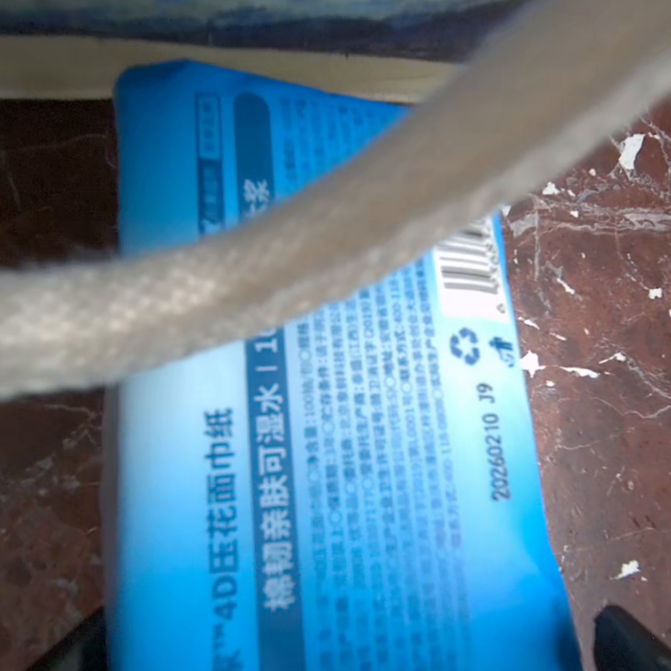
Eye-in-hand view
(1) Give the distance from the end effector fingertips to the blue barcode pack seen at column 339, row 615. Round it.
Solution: 0.02 meters.
